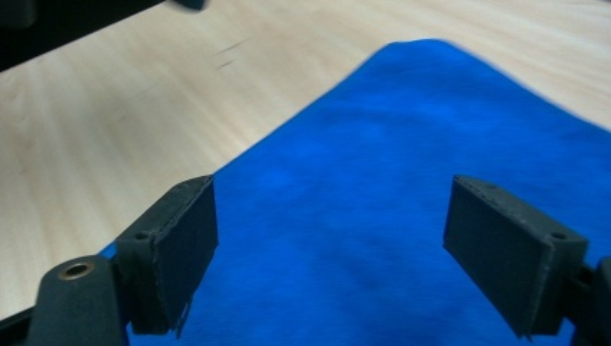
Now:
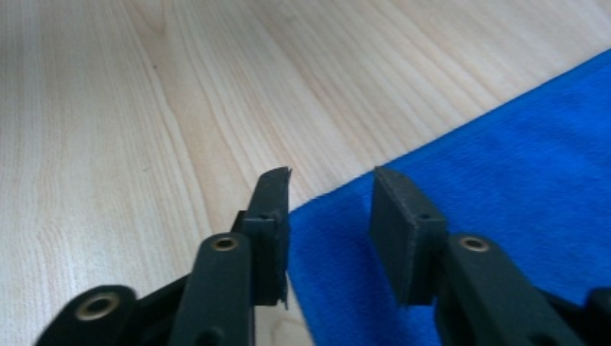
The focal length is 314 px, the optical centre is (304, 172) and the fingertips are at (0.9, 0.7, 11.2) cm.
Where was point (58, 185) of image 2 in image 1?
out of view
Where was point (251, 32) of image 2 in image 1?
[93, 134]
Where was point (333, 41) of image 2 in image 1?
[153, 134]
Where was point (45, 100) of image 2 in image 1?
out of view
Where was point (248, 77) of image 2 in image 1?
[89, 167]
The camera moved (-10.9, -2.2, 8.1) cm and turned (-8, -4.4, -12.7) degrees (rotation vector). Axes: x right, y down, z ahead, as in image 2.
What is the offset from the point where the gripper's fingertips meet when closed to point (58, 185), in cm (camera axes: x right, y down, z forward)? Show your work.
In image 1: out of view, so can't triangulate
Depth ≈ 14.1 cm
Right of the camera ≈ -11.2 cm
Down from the camera ≈ 0.6 cm
Offset = (right, down, depth) - fingertips = (-11.2, 0.6, 14.1) - (0.9, 0.7, 11.2) = (-12.1, -0.1, 2.9) cm
Between the fingers? no
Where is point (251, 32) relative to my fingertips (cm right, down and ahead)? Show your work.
In image 1: (93, 134)
Lens distortion: small
Without the rotation = (93, 134) rotated by (8, 4.4, 12.7) degrees = (137, 49)
Disparity in x = 137 - 251 = -114 px
Pixels from centre = 137 - 304 = -167 px
Depth = (focal length * move right - pixels from centre * move ahead) / disparity = (314 * (-10.9) - (-167) * 8.1) / (-114) = (-3422.6 - (-1352.7)) / (-114) = -2069.9 / (-114) = 18.2 cm
Right of the camera = (x - centre x) * depth / focal length = (251 - 304) * 18.2 / 314 = -3.1 cm
Down from the camera = (y - centre y) * depth / focal length = (32 - 172) * 18.2 / 314 = -8.1 cm
Offset = (right, down, depth) - fingertips = (-3.1, -8.1, 18.2) - (0.9, 0.7, 11.2) = (-4.0, -8.8, 7.0) cm
Between the fingers? no
